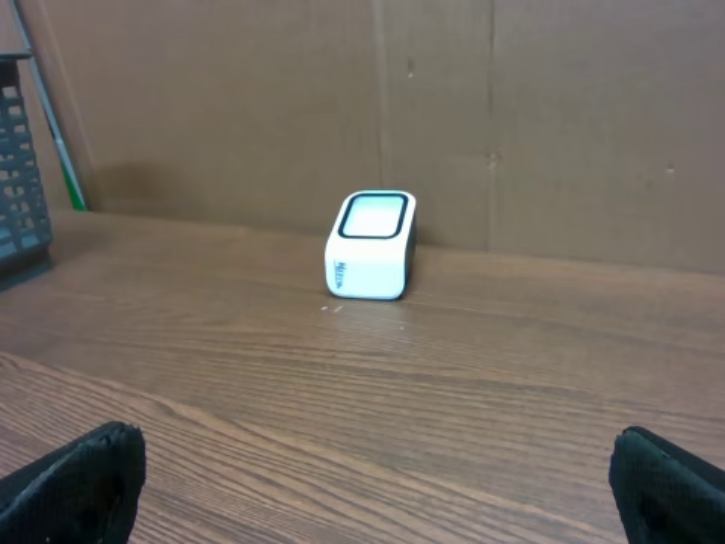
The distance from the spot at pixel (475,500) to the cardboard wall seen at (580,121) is 42.0 cm.
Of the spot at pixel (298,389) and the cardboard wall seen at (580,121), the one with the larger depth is the cardboard wall seen at (580,121).
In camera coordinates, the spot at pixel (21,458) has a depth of 36.9 cm.
